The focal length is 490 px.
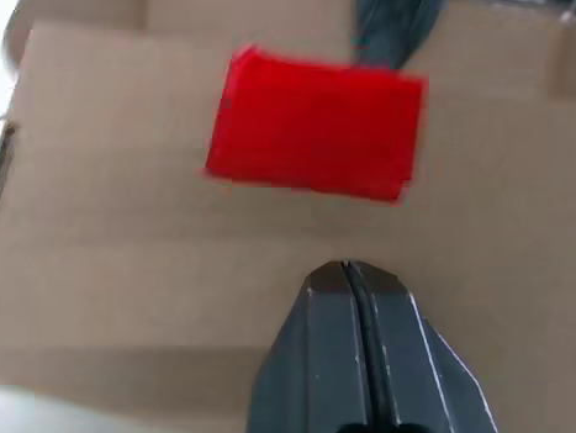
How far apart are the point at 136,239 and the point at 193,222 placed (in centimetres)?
1.3

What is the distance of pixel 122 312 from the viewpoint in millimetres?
102

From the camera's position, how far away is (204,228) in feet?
0.345

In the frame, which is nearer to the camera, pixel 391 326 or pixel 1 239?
pixel 391 326

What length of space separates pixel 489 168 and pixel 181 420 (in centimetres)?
8.2

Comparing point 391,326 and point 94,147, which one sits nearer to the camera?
point 391,326

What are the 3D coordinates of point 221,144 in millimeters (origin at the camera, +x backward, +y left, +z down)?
(-105, 14, -15)

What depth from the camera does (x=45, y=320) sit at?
0.102 meters

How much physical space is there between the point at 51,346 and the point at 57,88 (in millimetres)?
59

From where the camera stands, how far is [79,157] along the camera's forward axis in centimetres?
11.3

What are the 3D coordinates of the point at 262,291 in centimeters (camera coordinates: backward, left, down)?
(-9.8, 0.5, 1.5)

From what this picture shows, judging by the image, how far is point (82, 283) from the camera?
105 millimetres

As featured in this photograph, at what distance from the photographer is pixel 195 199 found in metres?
0.107

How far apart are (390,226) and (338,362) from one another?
0.044 metres

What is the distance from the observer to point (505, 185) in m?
0.103

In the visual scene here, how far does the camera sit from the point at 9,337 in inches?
3.98

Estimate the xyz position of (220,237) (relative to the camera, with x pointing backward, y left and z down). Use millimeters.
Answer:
(-104, 14, 5)

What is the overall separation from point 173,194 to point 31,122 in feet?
0.128

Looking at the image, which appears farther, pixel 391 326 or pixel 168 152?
pixel 168 152

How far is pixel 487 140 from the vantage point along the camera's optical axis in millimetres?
107

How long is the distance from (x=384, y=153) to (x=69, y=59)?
7.8 cm
